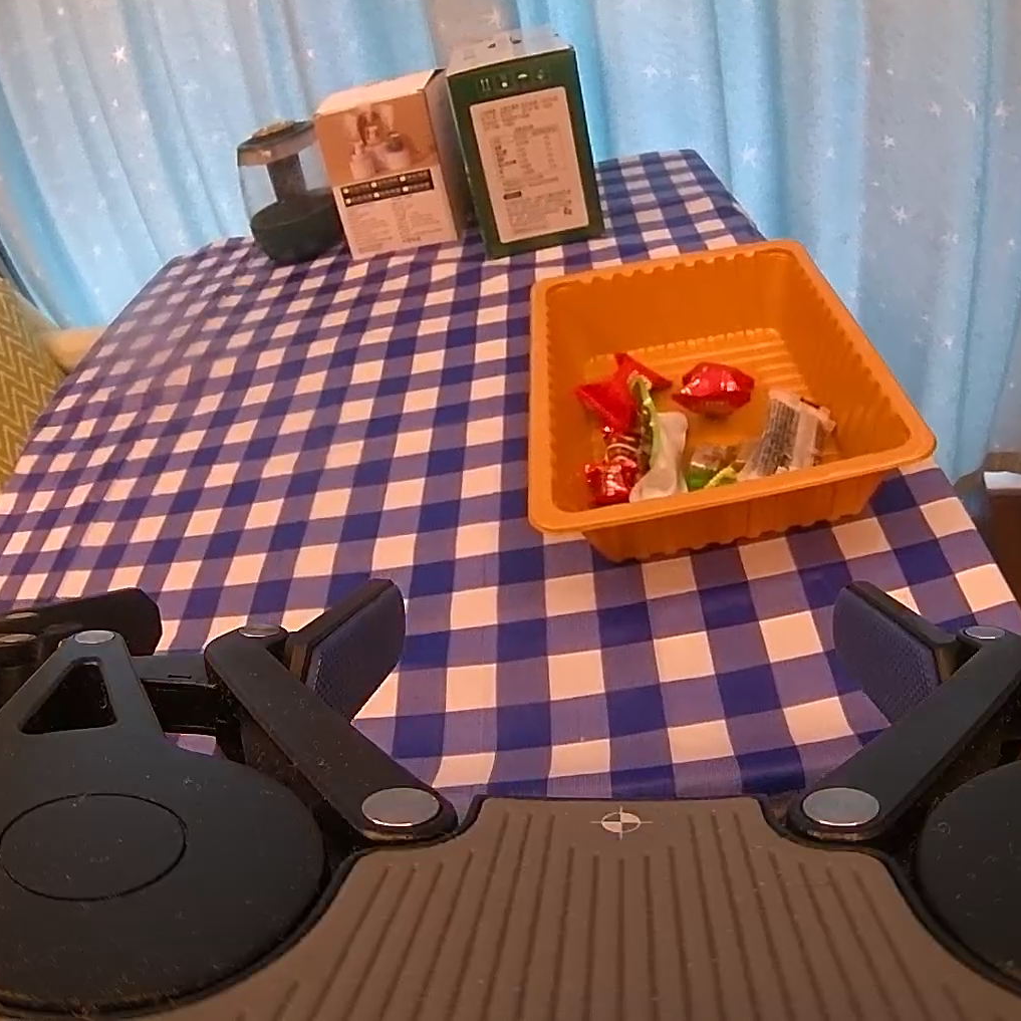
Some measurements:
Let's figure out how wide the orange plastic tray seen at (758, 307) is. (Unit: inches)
Roughly 8.5 inches.
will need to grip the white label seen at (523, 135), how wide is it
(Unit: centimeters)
Roughly 9.7 centimeters.
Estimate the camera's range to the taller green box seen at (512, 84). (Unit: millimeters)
Roughly 672 millimeters.
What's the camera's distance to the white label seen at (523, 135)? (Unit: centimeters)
Roughly 70.4 centimeters.
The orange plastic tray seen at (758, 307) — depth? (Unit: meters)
Roughly 0.593 meters.
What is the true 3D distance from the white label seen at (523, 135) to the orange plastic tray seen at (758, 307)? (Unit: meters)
Roughly 0.301 meters.
